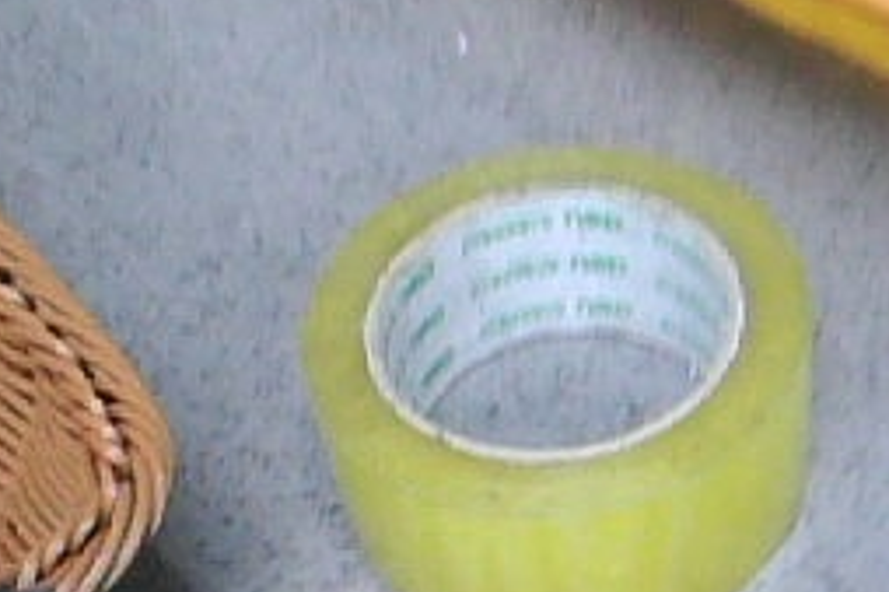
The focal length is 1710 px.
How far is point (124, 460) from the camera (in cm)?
32.3
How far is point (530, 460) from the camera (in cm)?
34.1
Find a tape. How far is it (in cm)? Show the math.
Position in the image: (582, 544)
Opposite edges: (316, 395), (806, 395)
Apparent span = 806 - 316 = 490 px
Real span ≈ 10.2 cm
Depth = focal length · real span / apparent span = 1710 · 10.2 / 490 = 35.6 cm
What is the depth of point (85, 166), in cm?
48.6
